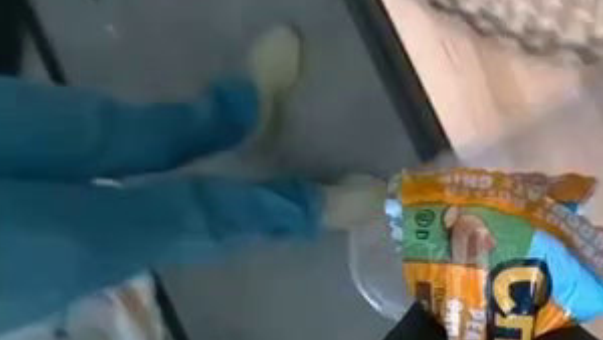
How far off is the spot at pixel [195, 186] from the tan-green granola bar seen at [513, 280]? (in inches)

44.8

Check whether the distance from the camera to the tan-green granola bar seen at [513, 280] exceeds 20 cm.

no

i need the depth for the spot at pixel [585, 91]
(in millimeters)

299

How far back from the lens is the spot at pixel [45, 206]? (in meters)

0.929

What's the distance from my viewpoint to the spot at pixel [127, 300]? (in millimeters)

2040

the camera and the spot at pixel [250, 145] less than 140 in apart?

yes

